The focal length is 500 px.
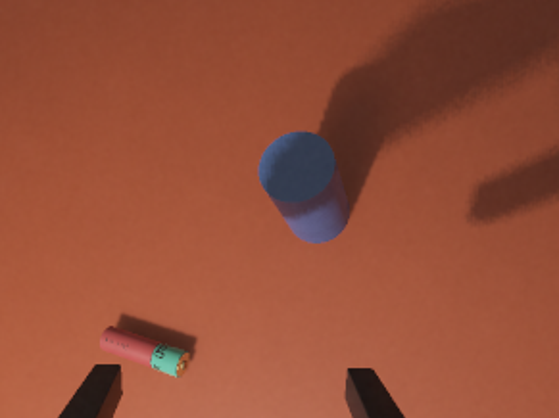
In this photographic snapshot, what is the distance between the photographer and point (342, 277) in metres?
0.259

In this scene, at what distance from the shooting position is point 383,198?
269 mm

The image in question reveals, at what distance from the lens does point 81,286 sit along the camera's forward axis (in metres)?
0.293

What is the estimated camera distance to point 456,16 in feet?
0.975

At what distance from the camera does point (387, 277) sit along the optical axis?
0.254 meters

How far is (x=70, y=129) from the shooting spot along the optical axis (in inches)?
13.35

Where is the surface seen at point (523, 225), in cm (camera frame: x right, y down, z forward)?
(11.4, 0.9, 24.8)

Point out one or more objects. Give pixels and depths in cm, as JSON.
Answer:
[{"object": "cylinder", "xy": [306, 186], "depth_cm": 21.6}, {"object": "battery", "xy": [145, 351], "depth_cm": 25.4}]

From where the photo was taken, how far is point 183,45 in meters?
0.340

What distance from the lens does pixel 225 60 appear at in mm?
326
